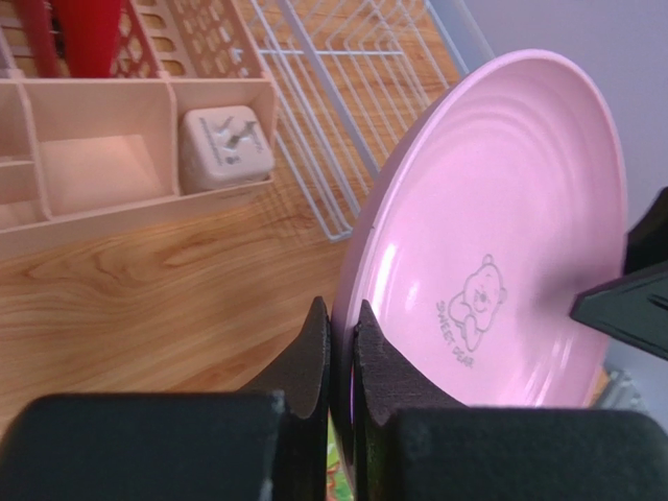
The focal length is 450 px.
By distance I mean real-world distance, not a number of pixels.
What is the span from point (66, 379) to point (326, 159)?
30.5 centimetres

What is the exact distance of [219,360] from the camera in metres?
0.337

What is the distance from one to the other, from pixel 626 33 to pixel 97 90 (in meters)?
0.640

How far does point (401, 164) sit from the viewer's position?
119 mm

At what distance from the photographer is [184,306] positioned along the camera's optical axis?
33.6cm

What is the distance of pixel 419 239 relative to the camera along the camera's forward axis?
16.1 centimetres

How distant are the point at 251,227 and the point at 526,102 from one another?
0.267 metres

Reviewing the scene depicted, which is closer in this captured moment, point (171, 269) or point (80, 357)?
point (80, 357)

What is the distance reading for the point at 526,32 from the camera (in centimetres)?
66.5

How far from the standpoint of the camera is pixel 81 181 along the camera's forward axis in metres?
0.300

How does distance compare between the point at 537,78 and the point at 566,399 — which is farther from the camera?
the point at 566,399

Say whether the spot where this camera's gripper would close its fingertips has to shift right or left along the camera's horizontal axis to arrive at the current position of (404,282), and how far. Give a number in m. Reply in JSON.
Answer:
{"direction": "right", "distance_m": 0.022}

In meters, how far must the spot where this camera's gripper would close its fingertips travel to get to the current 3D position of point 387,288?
0.017

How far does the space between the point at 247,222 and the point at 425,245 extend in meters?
0.253

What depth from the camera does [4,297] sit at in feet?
0.903

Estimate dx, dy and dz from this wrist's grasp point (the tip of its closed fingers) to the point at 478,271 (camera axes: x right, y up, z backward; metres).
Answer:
(0.058, 0.011, -0.039)

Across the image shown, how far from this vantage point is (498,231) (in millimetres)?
190

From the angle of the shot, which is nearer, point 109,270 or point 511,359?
point 511,359

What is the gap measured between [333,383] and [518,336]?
0.158 metres

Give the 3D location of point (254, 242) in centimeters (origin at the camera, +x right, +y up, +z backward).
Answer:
(-6.8, 0.7, -38.9)

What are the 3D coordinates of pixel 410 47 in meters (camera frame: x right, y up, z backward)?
(0.112, 0.295, -0.652)

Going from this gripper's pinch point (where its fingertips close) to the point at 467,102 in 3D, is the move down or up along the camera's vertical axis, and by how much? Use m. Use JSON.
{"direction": "up", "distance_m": 0.070}

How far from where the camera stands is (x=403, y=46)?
0.643 m

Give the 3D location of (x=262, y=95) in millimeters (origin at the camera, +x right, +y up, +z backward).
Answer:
(-55, 120, -352)

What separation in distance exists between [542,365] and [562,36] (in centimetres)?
59.5

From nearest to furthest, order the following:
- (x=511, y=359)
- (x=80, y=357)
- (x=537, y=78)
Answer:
(x=537, y=78)
(x=511, y=359)
(x=80, y=357)

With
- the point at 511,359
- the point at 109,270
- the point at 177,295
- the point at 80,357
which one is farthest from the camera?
the point at 177,295
